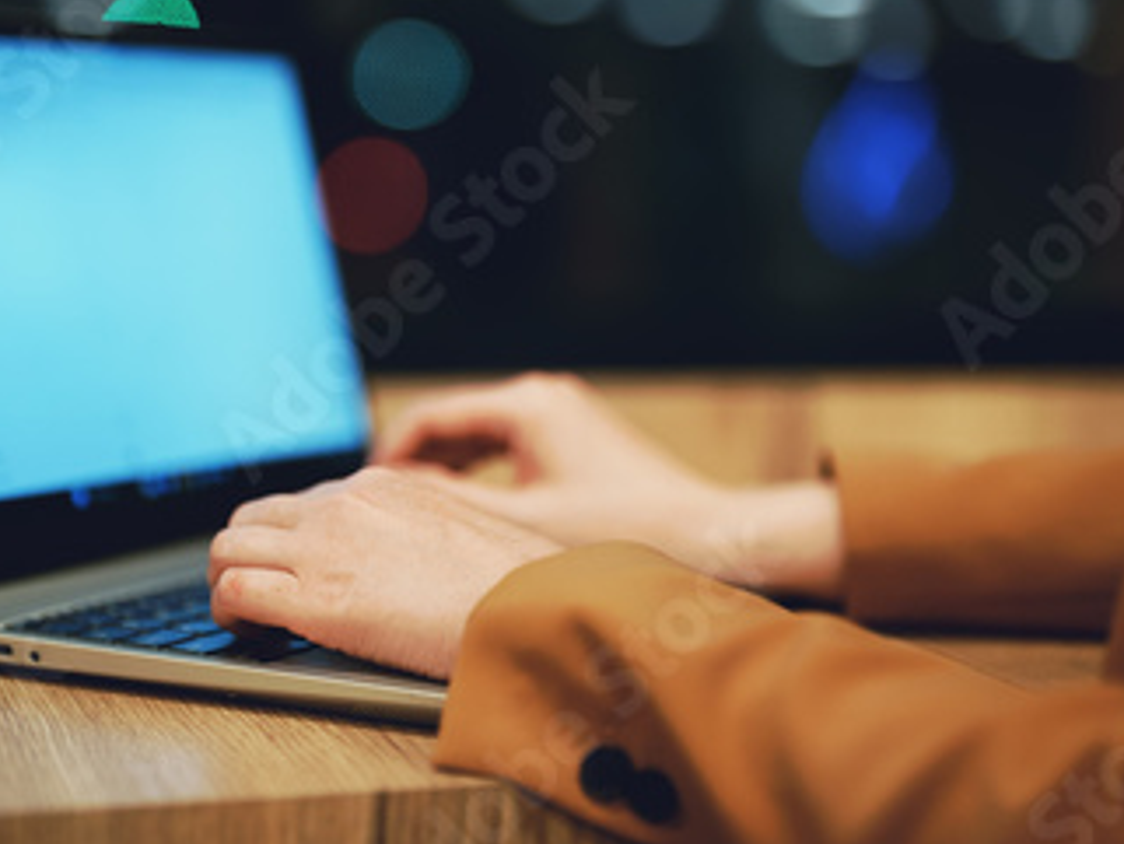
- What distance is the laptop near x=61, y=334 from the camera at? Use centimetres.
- approximately 73.8 centimetres
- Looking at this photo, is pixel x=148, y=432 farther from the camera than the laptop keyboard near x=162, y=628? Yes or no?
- yes
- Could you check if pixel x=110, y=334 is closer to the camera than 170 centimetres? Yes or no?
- yes
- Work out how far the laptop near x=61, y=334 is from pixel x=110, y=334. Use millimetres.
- approximately 22 millimetres
